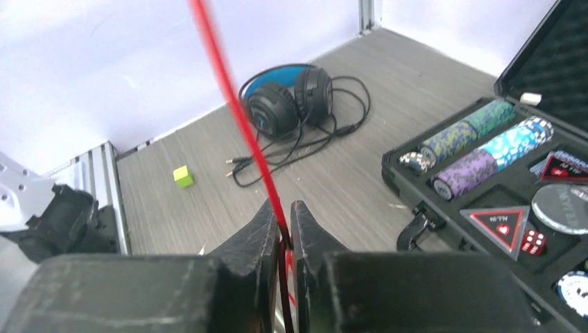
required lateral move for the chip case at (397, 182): right
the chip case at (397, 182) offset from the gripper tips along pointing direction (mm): 164
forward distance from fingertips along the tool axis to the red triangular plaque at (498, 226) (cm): 8
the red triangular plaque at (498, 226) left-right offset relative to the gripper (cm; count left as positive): -23
